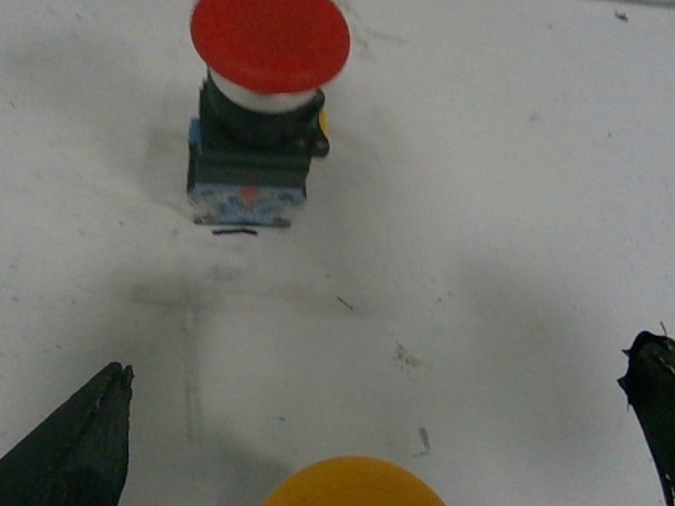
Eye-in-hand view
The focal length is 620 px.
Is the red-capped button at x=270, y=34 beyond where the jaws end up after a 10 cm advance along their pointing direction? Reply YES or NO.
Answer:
NO
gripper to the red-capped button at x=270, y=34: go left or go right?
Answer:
left
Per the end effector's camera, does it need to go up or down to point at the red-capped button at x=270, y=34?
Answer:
up
